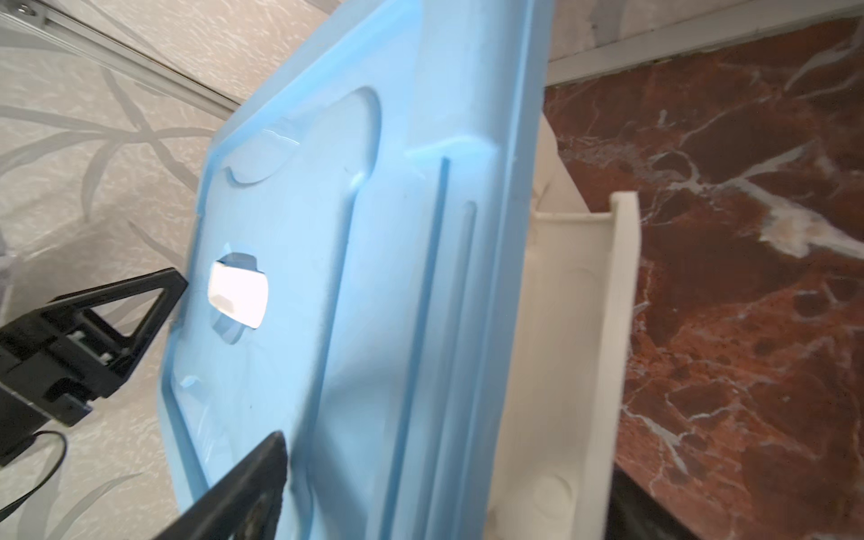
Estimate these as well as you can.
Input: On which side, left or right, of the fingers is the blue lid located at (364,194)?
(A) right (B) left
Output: (B)
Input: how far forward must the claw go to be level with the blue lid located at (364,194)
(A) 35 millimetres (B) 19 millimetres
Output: (A)
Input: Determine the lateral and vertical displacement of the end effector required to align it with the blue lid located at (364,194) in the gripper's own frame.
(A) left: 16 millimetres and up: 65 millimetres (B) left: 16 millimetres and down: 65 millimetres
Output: (A)
